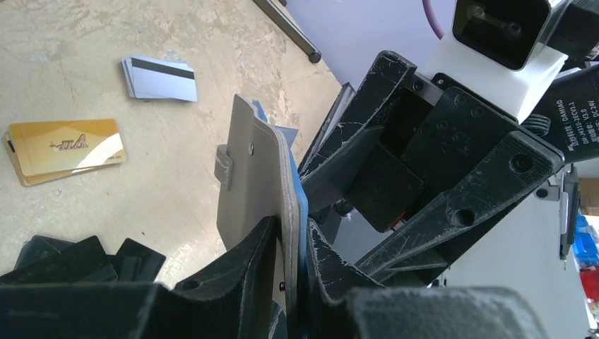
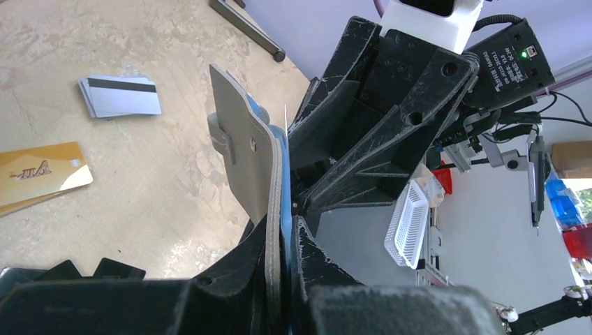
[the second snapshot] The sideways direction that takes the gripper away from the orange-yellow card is right.
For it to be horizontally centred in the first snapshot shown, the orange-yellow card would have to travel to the right.
